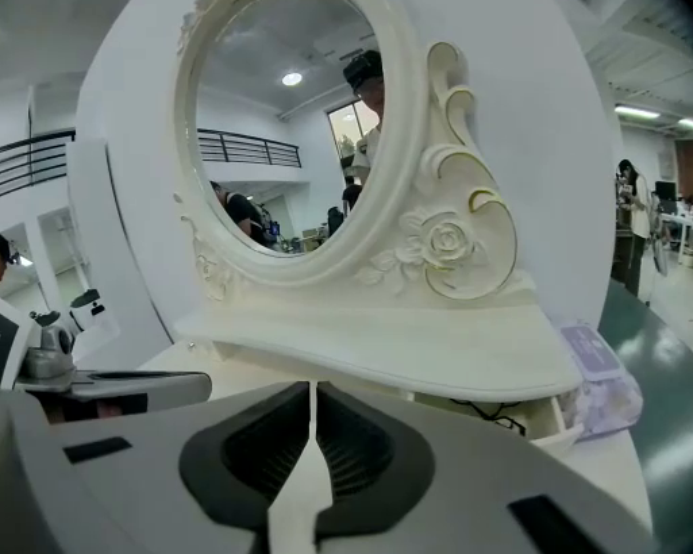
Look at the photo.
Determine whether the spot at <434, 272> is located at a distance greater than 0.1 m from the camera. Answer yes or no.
Yes.
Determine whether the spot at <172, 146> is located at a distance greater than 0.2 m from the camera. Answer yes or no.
Yes.
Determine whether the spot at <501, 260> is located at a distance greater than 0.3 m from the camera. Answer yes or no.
No.
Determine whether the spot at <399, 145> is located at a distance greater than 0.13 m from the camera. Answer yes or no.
Yes.
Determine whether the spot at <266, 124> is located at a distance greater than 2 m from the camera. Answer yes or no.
Yes.
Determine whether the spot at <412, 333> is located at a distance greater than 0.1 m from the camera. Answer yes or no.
Yes.
